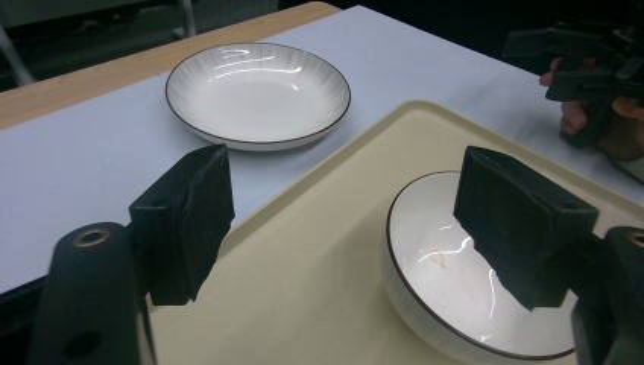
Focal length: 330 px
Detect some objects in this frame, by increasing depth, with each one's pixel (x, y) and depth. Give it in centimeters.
beige tray: [298, 280], 22.4 cm
white bowl: [251, 96], 36.2 cm

